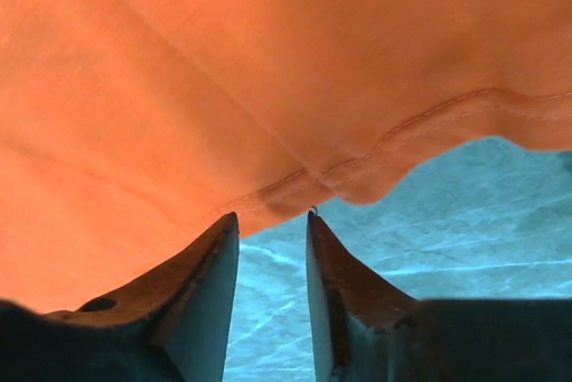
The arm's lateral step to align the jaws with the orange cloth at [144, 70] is 3.6 centimeters left.
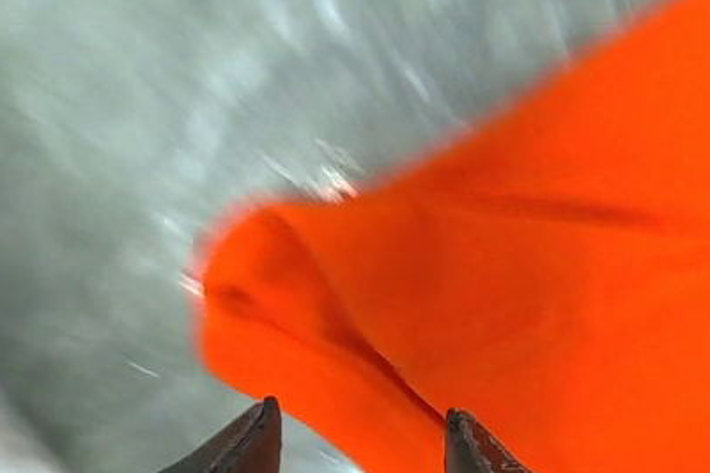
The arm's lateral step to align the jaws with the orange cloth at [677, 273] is 10.0 centimeters right.
